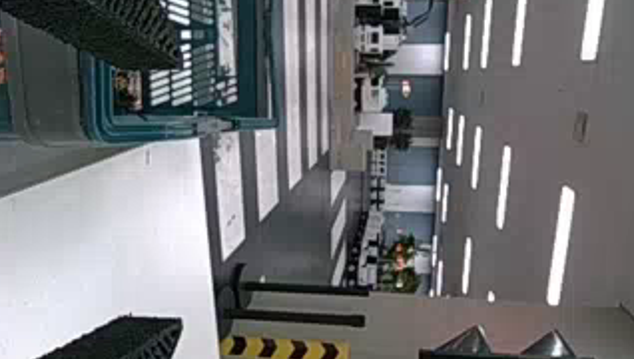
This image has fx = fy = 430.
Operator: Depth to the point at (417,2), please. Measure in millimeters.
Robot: It's roughly 10944 mm from the lens.
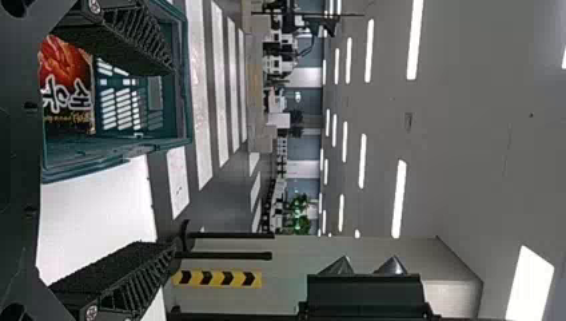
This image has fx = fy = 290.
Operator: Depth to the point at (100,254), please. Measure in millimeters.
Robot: It's roughly 500 mm from the lens.
